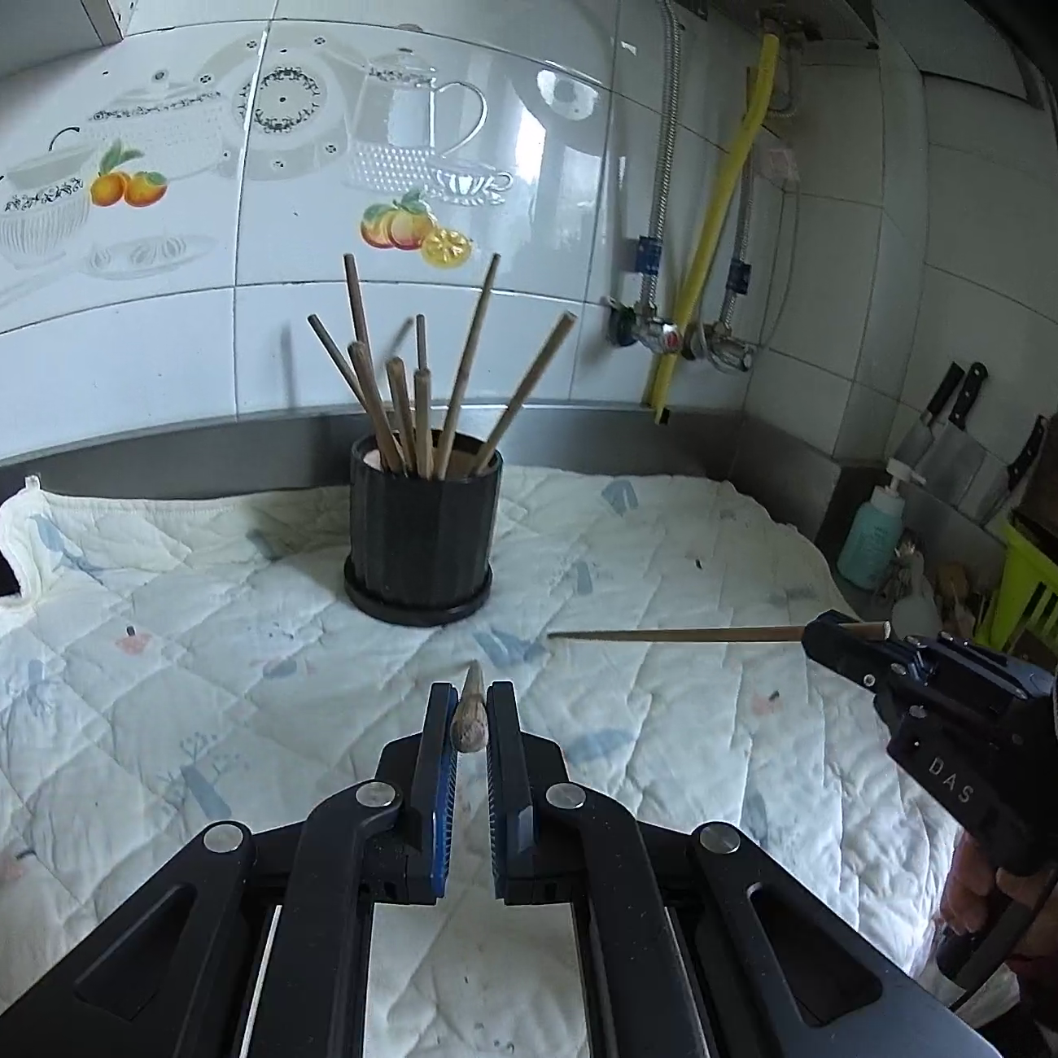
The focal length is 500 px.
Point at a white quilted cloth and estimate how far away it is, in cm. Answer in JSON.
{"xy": [179, 670], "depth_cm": 27.8}
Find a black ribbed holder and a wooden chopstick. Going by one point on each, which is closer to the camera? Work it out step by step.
Black ribbed holder: pixel (418, 567), depth ≈ 33.5 cm
Wooden chopstick: pixel (536, 373), depth ≈ 23.9 cm
Compare the depths: 23.9 < 33.5
Answer: wooden chopstick
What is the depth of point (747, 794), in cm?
24.3
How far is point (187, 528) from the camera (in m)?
0.360
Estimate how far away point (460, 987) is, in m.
0.152
